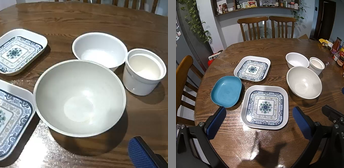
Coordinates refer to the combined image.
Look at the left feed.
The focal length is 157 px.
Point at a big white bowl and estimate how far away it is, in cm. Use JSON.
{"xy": [80, 98], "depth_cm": 28.3}
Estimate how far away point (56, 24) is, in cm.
45.5
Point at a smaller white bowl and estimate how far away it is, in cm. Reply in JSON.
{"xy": [99, 50], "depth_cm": 35.0}
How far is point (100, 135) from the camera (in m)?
0.249
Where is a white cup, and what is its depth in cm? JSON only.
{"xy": [144, 72], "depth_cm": 28.9}
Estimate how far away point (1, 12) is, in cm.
55.2
